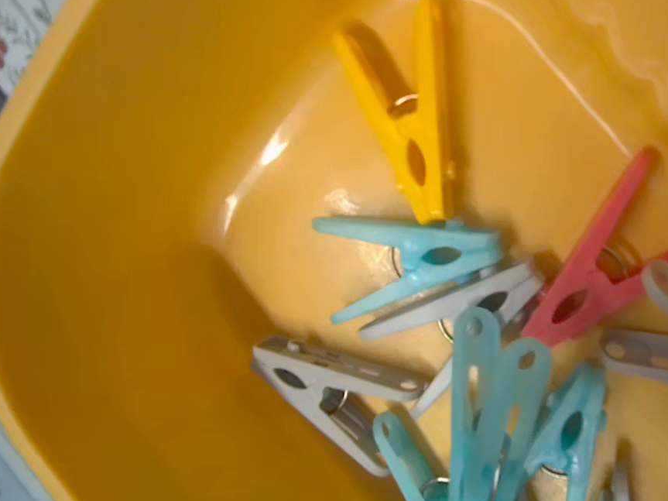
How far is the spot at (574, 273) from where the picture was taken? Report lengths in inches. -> About 5.0 in.
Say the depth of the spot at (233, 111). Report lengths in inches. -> About 6.4 in.
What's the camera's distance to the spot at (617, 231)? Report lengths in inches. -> About 5.0 in.
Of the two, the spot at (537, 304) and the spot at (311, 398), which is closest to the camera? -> The spot at (537, 304).
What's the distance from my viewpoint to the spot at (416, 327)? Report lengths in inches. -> About 5.9 in.
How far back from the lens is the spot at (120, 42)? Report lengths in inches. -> About 4.9 in.
